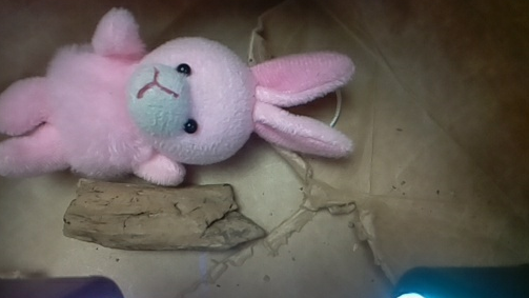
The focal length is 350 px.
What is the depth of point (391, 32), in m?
0.123
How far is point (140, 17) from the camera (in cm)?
11.4
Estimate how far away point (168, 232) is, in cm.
11.0
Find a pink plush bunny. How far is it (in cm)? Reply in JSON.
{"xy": [155, 116], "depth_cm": 8.7}
